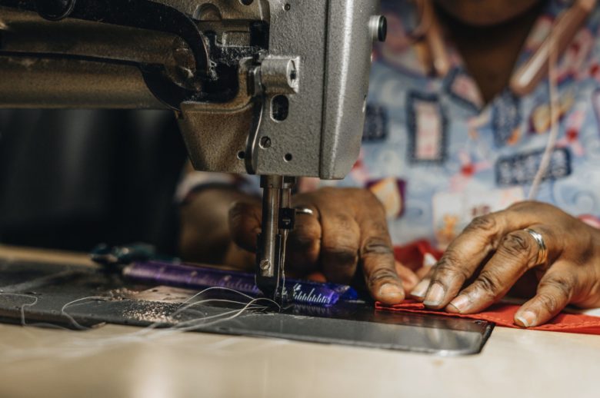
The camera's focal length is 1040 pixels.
Actual length of the gold ring located at x=540, y=247, please. Give it in mm. Return JSON.

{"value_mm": 21}

Along whichever side is longest, how long is the sewing machine shaft, in mm? Return JSON.

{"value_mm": 65}

Checking: how far is the sewing machine shaft from my camera right now, in mm? Return JSON.

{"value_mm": 558}

